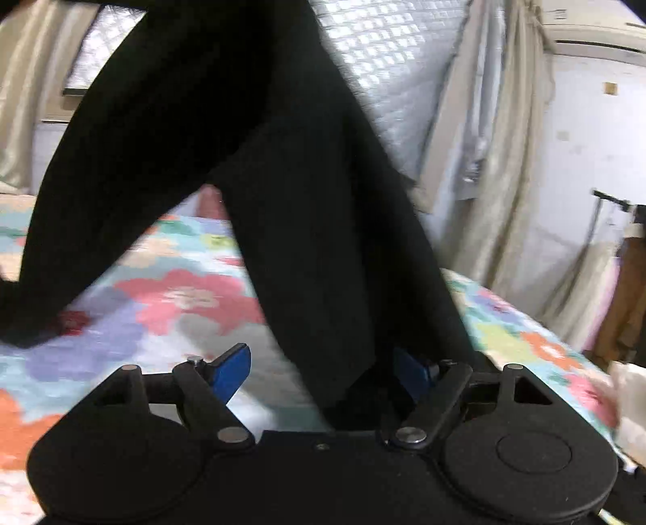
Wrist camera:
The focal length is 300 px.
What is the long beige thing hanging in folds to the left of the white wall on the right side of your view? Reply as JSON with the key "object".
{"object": "curtain"}

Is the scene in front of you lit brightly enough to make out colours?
Yes, it's well lit

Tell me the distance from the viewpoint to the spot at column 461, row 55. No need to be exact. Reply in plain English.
The picture puts the spot at column 461, row 55 at a depth of 1024 millimetres.

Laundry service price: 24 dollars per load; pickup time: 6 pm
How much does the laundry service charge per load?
The laundry service charges 24 dollars per load.

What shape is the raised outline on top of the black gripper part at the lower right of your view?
Round, like a circle

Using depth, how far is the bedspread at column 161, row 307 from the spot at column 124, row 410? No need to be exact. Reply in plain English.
A string stretched from the bedspread at column 161, row 307 to the spot at column 124, row 410 would measure 239 millimetres.

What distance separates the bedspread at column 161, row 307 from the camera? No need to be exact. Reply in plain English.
The bedspread at column 161, row 307 appears at a camera distance of 268 millimetres.

